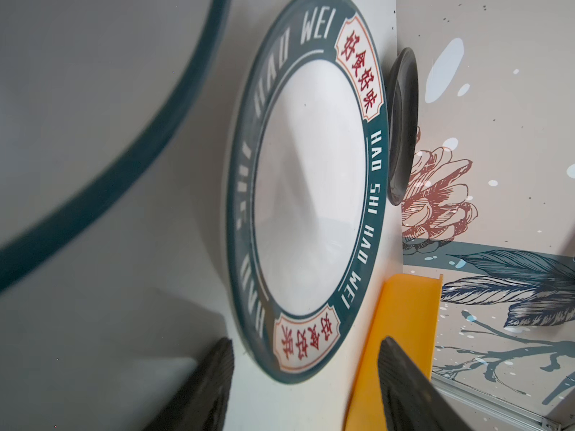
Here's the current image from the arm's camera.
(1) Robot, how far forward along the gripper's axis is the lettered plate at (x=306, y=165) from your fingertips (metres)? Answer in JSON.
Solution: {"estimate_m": 0.065}
